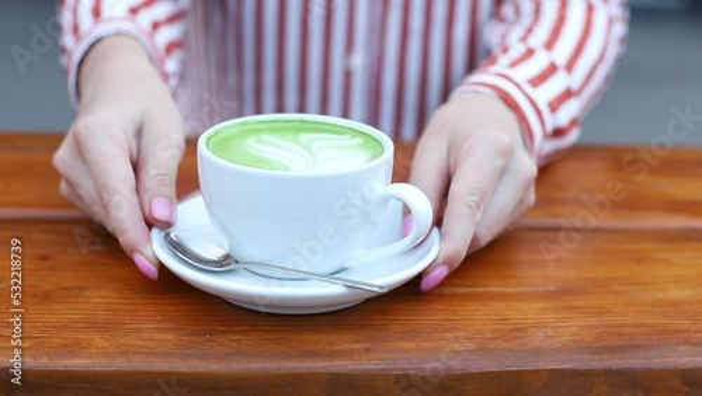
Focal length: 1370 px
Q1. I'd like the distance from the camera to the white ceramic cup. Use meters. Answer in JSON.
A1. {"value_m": 0.729}

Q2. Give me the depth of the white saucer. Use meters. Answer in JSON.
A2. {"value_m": 0.717}

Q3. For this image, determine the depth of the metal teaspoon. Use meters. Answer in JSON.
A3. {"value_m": 0.756}

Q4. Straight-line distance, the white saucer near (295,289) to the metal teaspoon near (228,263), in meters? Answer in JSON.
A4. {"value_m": 0.056}

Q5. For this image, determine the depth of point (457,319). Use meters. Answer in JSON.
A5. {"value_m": 0.743}

